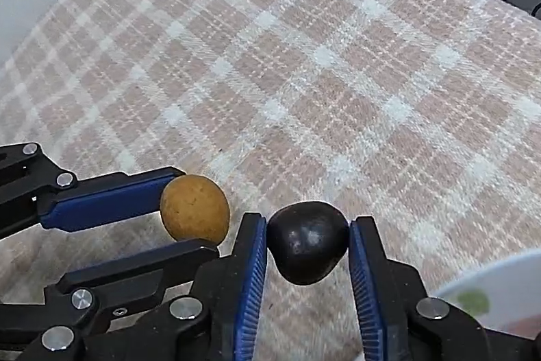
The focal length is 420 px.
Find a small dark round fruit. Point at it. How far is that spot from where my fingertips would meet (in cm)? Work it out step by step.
Where the fingertips would meet: at (306, 237), depth ≈ 12.9 cm
Small dark round fruit: at (305, 234), depth ≈ 11.7 cm
Forward = object depth - fingertip depth = 11.7 - 12.9 = -1.2 cm
Right of the fingertips ≈ 0.0 cm
Down from the fingertips ≈ -0.4 cm
Total distance = √(forward² + right² + down²) = √((-1.2)² + 0.0² + (-0.4)²) = 1.3 cm
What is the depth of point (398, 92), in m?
0.20
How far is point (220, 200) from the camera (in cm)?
14.7
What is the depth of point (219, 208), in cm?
14.5
